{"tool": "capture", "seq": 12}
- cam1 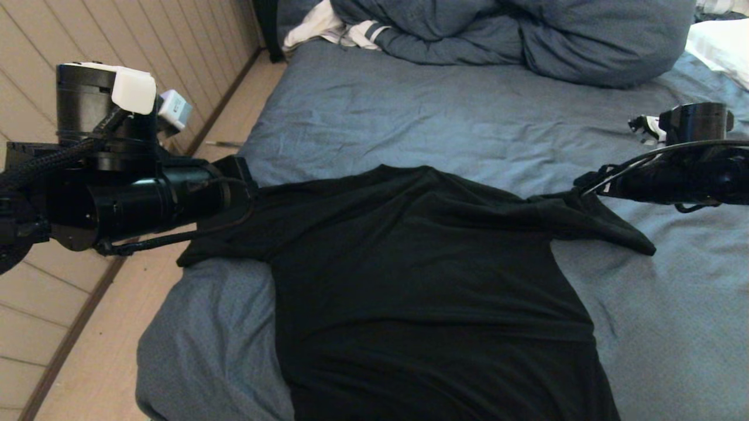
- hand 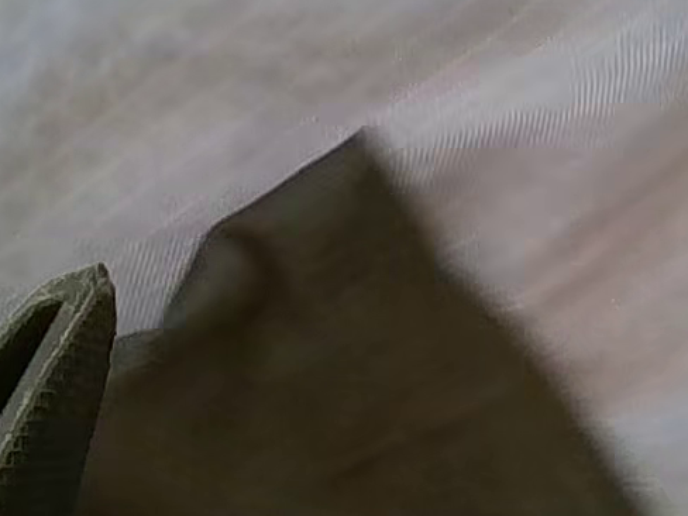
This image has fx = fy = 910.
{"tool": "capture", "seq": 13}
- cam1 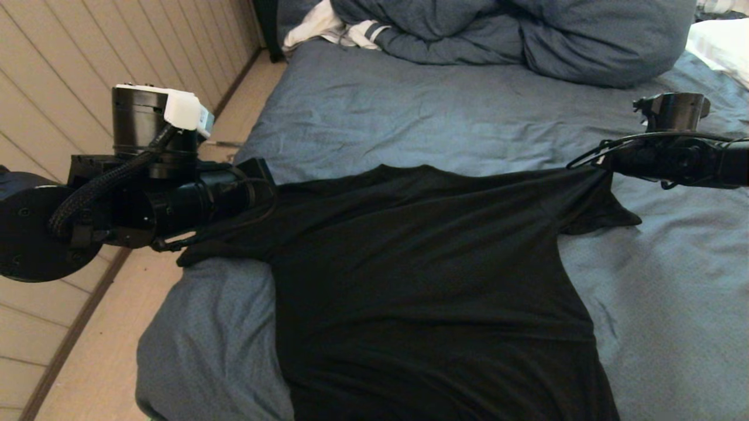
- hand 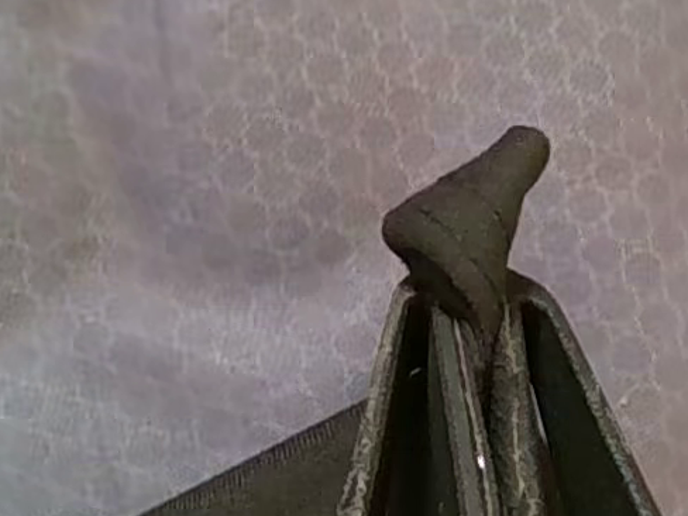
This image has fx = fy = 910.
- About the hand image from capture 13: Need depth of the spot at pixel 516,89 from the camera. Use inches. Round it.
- 7 in
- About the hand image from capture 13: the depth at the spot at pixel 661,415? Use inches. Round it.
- 6 in
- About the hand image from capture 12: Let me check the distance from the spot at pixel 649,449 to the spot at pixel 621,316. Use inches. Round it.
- 1 in
